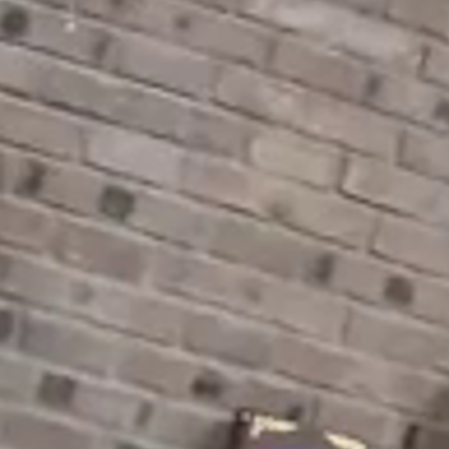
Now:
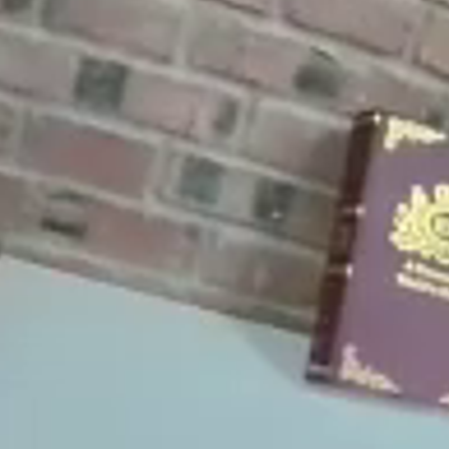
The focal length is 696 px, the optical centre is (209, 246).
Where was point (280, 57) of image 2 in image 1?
[180, 373]
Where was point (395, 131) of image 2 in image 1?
[259, 424]
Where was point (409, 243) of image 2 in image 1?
out of view
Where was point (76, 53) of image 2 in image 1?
[39, 369]
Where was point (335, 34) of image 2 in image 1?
[219, 355]
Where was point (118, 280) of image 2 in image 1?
out of view
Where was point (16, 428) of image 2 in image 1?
out of view
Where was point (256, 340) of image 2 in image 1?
out of view
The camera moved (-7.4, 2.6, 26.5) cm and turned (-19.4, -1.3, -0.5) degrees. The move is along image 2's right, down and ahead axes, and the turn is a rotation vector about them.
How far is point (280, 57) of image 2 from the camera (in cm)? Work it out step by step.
In image 1: (180, 373)
Lens distortion: small
With the camera's turn undone = (180, 373) rotated by (19.4, 1.3, 0.5) degrees = (196, 135)
Parallax in x = 196 - 280 = -84 px
Pixels from centre = 196 - 209 = -13 px
Depth = (focal length · move right - pixels from centre · move ahead) / parallax = (696 · (-7.4) - (-13) · 26.5) / (-84) = (-5150.4 - (-344.5)) / (-84) = -4805.9 / (-84) = 57.2 cm
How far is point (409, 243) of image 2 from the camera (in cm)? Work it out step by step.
In image 1: out of view, so can't triangulate
Depth by eye ≈ 53.6 cm
